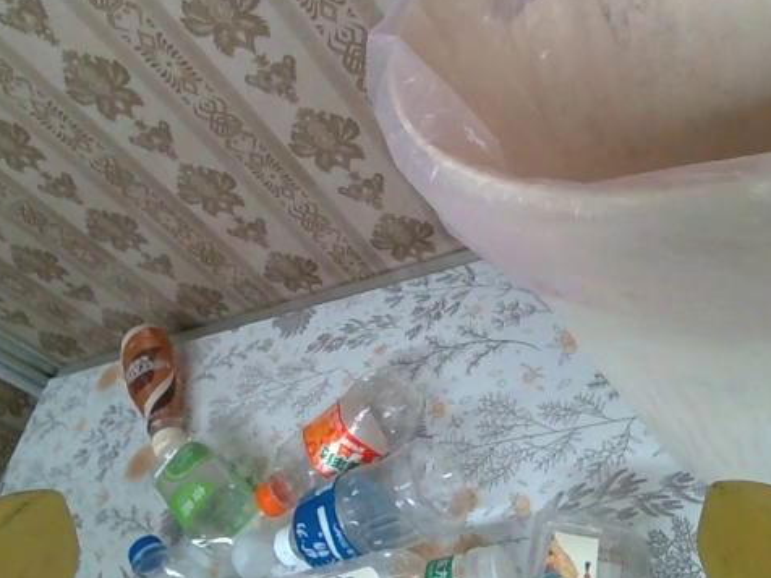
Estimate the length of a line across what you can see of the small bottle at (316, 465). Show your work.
Physical span ≈ 15.5 cm
Endpoints: (264, 510), (409, 388)
Span in the image = √((409 − 264)² + (510 − 388)²) = 189 px
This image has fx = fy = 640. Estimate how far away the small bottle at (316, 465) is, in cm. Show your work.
Depth = focal length × physical span / span in the image = 640 × 15.5 / 189 = 52.5 cm
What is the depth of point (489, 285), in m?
0.565
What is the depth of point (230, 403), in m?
0.658
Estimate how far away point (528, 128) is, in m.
0.335
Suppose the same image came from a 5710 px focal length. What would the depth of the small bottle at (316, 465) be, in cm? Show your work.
Depth = focal length × physical span / span in the image = 5710 × 15.5 / 189 = 468.3 cm
